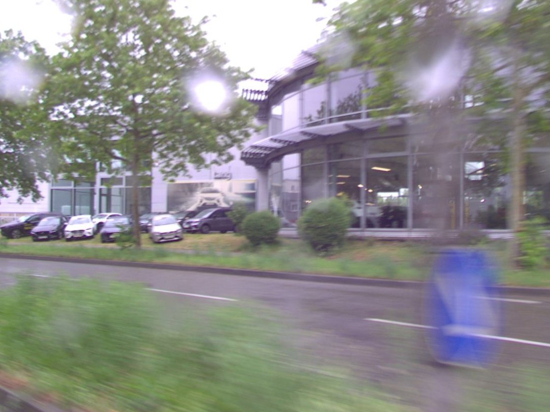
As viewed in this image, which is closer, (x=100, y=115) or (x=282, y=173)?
(x=100, y=115)

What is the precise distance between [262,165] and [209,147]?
1322 cm

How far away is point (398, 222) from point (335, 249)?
7361 millimetres

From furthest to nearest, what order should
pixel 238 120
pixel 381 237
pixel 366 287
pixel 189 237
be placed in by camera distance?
pixel 189 237 → pixel 381 237 → pixel 238 120 → pixel 366 287

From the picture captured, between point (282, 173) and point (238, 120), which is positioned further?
point (282, 173)

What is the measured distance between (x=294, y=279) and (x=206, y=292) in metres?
2.36

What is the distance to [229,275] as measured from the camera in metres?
14.0

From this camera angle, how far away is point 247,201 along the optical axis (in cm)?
3966

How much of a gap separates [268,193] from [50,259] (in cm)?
1637

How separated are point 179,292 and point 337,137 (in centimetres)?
1555

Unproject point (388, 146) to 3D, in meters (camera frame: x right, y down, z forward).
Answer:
(5.99, -3.05, 26.19)

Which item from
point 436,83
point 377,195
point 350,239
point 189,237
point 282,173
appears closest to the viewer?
point 436,83

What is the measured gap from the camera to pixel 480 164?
3020cm

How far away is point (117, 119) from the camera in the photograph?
68.0ft

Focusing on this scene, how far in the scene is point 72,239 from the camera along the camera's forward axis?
1323 inches

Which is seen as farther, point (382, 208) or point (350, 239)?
point (382, 208)

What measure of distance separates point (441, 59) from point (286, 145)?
25.1m

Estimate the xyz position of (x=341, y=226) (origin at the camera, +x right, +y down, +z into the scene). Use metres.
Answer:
(2.65, 0.79, 19.85)

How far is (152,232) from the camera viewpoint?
29266mm

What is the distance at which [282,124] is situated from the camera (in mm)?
30124

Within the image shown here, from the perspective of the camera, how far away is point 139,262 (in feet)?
57.6

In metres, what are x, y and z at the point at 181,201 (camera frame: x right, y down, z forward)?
(-7.64, -0.35, 41.62)

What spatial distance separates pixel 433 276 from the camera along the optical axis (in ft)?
37.2
